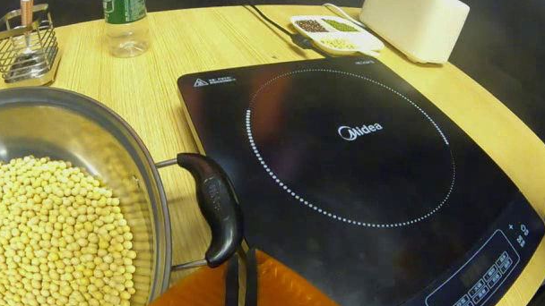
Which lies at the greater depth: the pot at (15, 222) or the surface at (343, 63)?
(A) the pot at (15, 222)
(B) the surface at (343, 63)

(B) the surface at (343, 63)

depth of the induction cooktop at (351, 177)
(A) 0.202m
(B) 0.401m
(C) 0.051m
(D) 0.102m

(A) 0.202m

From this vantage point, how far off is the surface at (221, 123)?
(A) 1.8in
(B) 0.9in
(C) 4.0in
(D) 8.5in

(D) 8.5in

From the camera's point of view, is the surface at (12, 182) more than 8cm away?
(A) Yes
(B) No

(A) Yes

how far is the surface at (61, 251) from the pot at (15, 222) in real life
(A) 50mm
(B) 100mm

(A) 50mm

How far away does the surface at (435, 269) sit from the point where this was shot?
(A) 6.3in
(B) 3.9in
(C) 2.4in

(A) 6.3in

